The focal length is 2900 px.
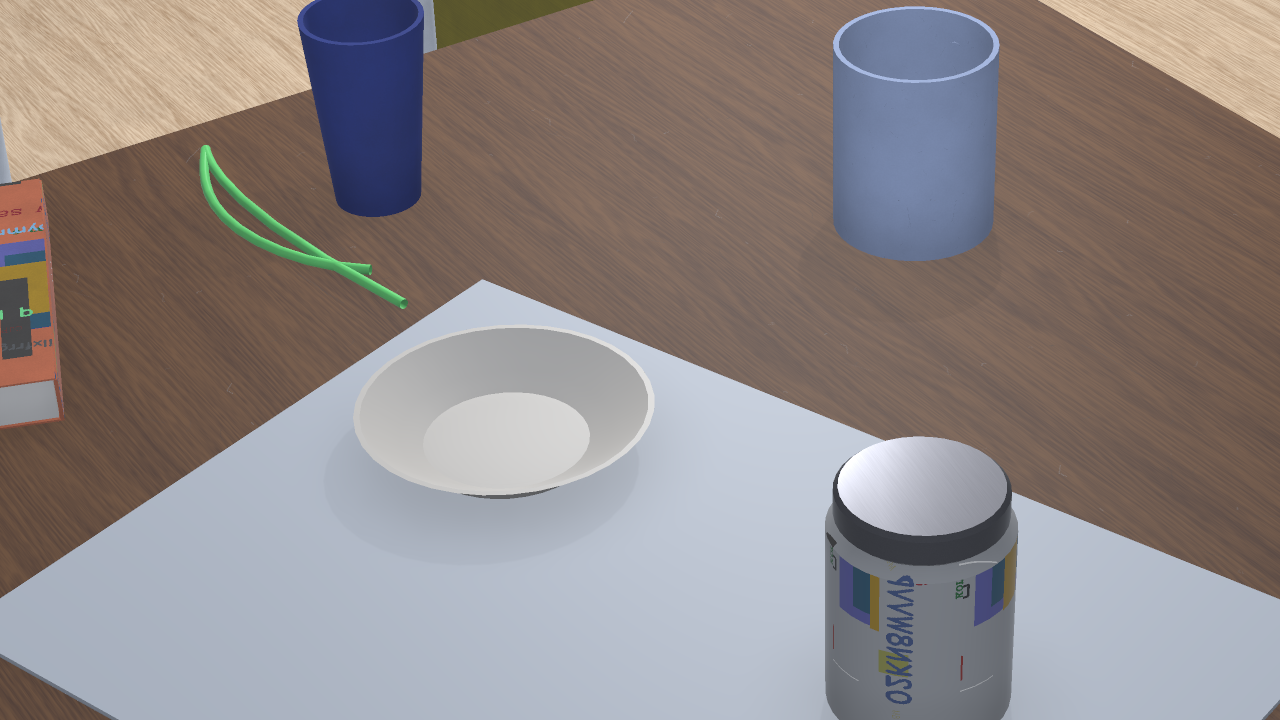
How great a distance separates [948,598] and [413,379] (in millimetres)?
366

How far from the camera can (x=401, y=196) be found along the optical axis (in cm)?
158.6

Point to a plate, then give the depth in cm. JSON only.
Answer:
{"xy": [503, 410], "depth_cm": 141.6}

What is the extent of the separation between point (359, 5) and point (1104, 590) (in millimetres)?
548

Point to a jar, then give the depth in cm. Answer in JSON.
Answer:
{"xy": [920, 584], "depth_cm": 114.6}

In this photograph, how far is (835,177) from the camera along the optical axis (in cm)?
154.2

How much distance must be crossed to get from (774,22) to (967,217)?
0.289 meters

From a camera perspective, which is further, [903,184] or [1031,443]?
[903,184]

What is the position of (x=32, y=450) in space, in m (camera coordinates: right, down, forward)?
(-0.296, 0.044, 1.413)

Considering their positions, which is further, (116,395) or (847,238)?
(847,238)

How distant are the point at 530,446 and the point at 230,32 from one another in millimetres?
1858

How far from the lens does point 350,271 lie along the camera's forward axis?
5.025ft

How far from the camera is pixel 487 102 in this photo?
5.558 feet

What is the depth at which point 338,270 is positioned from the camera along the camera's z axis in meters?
1.537

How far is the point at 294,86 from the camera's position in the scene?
10.006 ft

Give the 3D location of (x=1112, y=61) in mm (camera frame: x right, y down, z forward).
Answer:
(279, -176, 1708)

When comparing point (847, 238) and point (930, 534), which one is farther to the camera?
point (847, 238)

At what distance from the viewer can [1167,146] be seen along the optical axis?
5.319ft

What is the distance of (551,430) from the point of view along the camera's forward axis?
1.400 m
